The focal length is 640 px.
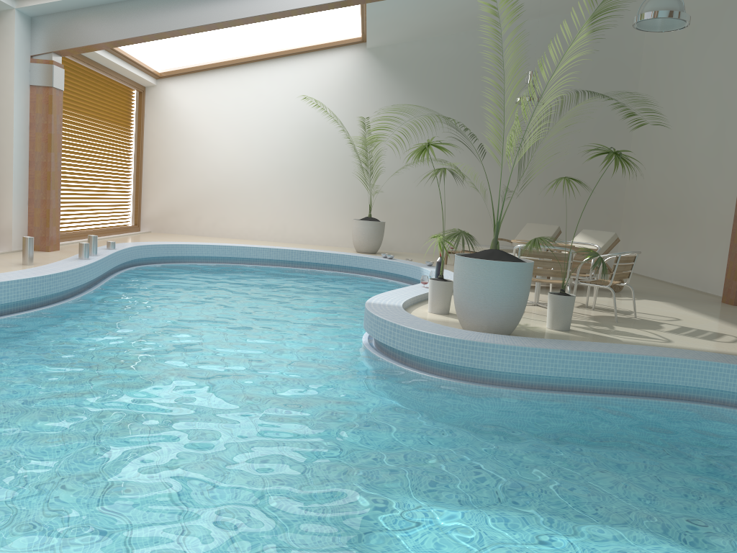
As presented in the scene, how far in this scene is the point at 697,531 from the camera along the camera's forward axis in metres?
2.75

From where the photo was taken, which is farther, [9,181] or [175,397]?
[9,181]

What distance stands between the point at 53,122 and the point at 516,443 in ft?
25.1

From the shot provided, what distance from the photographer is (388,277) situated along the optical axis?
10831 mm

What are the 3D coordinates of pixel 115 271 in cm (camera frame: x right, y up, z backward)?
(-362, 7, -914)

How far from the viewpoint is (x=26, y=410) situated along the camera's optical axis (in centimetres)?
352

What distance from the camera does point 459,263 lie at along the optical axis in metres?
5.27

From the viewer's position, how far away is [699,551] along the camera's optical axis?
2.58 meters

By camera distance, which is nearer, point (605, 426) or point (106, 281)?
point (605, 426)

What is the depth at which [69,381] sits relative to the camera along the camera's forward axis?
4.08 meters

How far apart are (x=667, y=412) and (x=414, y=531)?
2669 millimetres

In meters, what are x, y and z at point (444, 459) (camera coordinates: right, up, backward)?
(0.39, -0.95, -3.30)

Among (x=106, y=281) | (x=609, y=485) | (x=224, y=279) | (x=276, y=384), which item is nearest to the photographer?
(x=609, y=485)

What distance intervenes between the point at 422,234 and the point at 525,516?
11067mm

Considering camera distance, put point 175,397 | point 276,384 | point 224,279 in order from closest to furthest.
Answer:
point 175,397, point 276,384, point 224,279

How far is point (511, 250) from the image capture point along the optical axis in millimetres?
10504

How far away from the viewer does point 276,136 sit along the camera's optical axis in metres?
13.4

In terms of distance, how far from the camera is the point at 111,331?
18.1ft

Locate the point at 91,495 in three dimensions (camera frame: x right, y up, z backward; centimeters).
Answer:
(-115, -91, -264)

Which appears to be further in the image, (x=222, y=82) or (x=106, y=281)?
(x=222, y=82)

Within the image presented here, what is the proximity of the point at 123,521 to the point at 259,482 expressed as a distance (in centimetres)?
62

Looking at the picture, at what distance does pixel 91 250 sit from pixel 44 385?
172 inches

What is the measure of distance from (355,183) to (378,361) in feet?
28.6
